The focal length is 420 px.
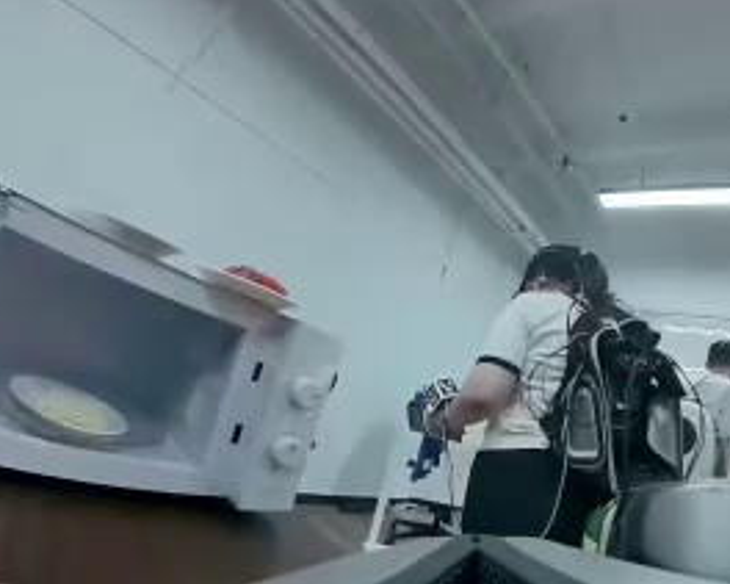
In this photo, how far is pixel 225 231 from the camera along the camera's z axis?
2516mm

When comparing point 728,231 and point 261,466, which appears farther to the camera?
point 728,231

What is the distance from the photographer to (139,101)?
2.14 metres

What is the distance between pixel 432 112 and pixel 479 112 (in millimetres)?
796

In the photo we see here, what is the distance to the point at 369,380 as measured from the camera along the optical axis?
316.9 centimetres

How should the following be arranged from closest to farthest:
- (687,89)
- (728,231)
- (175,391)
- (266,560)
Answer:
(266,560), (175,391), (687,89), (728,231)

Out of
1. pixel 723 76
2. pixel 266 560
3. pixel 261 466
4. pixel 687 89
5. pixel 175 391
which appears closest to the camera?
pixel 266 560

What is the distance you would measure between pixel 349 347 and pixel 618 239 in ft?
9.62

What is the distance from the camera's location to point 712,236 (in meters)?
3.01

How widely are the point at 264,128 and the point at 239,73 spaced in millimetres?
363

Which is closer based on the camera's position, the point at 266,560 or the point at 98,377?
the point at 266,560

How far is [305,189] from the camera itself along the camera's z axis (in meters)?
2.81

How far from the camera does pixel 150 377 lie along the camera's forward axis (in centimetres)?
63.6

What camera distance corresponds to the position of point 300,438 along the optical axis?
51.1cm

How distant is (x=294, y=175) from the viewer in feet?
9.02

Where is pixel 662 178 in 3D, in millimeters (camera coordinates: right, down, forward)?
(2698, -1128, 3186)

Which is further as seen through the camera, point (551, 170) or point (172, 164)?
point (551, 170)

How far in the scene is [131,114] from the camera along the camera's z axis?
2127mm

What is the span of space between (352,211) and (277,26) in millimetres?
1327

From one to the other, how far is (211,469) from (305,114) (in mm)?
2658

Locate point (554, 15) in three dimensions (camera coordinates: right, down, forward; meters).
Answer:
(1.250, -2.054, 2.527)

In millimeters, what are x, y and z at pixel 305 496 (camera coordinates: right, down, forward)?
(-474, 1447, 2872)

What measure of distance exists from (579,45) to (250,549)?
3.54m
